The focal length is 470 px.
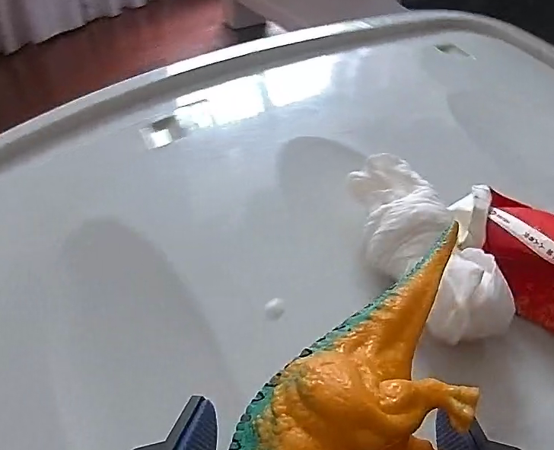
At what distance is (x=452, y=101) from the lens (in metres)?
0.281

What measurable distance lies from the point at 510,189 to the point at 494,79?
0.132 m

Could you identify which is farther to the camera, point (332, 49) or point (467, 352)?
point (332, 49)

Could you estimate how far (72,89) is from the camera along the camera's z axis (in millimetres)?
1234

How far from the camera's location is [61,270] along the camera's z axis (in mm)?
199

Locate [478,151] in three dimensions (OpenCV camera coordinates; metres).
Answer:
(0.110, -0.044, 0.242)

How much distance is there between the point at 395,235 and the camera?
17.3 centimetres

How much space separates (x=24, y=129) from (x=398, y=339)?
0.950 feet

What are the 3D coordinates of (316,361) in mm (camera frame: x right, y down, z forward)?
(8, 28, 93)

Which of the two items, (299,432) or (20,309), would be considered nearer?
(299,432)

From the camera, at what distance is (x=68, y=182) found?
0.246 metres

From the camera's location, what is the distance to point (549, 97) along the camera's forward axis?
290mm

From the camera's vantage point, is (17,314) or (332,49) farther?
(332,49)

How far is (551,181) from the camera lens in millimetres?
221

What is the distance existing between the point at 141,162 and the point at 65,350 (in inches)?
4.62

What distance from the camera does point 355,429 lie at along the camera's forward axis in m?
0.080

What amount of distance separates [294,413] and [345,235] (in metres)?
0.122
